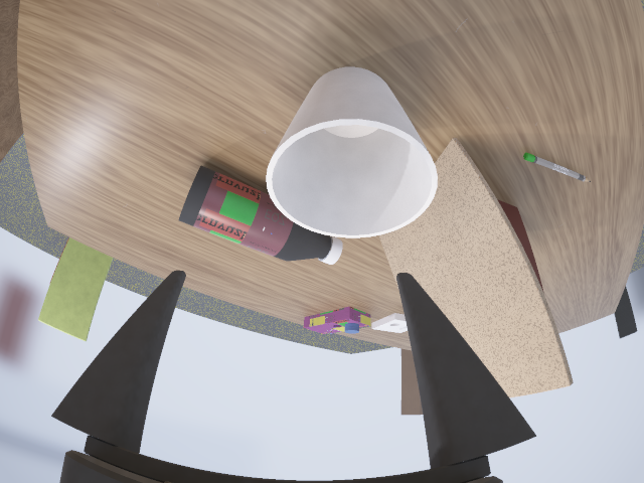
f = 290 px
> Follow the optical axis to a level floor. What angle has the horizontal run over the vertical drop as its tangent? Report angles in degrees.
58°
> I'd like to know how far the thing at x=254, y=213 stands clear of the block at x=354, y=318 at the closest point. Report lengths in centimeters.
25.1 cm
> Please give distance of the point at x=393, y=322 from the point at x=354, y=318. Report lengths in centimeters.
10.0 cm
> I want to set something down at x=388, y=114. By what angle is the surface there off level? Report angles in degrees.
81°
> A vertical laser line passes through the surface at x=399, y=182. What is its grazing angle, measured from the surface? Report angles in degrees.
9°
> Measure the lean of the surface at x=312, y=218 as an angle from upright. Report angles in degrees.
9°
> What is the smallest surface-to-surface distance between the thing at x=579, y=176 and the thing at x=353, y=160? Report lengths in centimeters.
12.8 cm
